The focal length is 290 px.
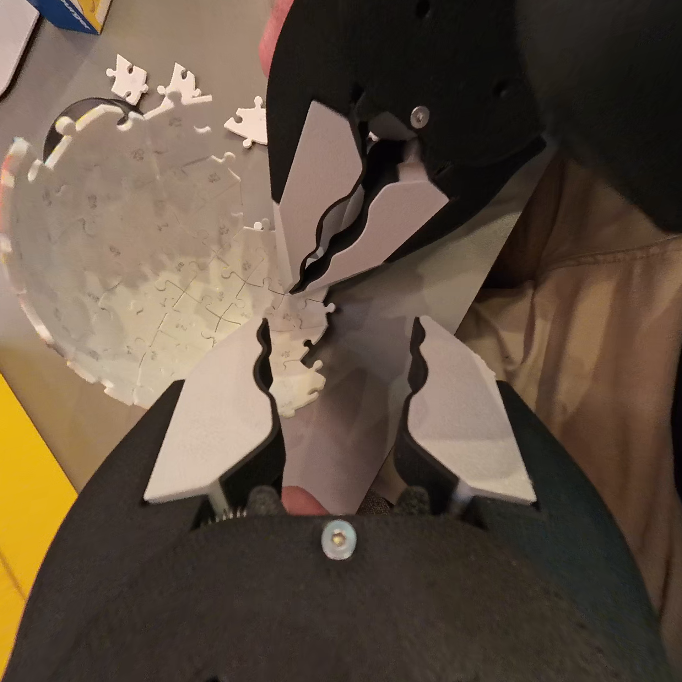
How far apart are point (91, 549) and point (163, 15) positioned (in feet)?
1.095

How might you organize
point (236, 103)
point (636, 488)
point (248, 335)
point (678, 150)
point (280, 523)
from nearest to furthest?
point (678, 150)
point (280, 523)
point (248, 335)
point (636, 488)
point (236, 103)

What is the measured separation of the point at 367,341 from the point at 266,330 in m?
0.074

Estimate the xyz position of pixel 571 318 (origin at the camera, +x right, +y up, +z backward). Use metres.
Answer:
(0.136, 0.013, -0.168)

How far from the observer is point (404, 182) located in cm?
11.1

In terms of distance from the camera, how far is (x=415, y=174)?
11.2 centimetres

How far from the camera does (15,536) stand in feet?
0.517

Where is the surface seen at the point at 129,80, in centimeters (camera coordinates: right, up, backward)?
(-15.6, 19.2, -21.1)

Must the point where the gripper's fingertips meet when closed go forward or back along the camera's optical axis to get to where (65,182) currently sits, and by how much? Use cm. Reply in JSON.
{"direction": "back", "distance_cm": 4.7}

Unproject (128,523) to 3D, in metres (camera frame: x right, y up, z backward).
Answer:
(-0.041, -0.035, -0.055)

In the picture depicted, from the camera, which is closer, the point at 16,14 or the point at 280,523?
the point at 280,523

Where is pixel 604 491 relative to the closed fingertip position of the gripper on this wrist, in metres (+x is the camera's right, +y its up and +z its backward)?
(0.137, -0.088, -0.006)

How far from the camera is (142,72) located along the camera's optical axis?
0.685 feet

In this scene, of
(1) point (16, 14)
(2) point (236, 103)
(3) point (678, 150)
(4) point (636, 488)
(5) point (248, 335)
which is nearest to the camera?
(3) point (678, 150)

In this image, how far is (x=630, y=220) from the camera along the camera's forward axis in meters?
0.162

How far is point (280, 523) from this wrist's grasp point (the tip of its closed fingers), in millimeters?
102

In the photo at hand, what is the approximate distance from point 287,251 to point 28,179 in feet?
0.280

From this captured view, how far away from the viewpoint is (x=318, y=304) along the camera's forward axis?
176 millimetres

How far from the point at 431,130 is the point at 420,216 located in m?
0.032

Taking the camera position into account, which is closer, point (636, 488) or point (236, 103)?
point (636, 488)

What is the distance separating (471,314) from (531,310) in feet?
0.122

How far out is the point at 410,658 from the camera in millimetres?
38

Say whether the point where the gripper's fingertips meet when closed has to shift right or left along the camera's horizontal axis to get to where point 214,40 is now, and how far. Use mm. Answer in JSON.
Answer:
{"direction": "left", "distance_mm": 91}

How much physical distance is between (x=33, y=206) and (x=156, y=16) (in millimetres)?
240

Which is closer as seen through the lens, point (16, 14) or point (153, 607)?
point (153, 607)

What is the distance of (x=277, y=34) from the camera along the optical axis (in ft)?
0.340

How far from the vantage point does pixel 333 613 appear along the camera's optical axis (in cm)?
4.1
